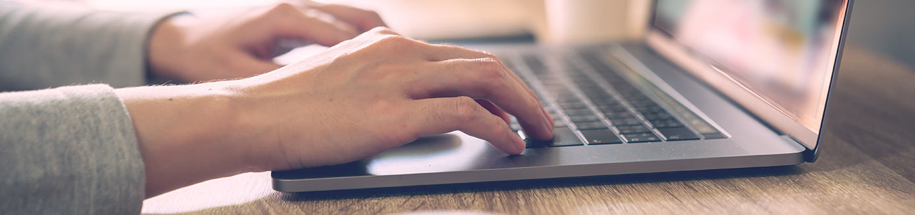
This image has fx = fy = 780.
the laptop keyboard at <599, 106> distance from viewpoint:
14.9 inches
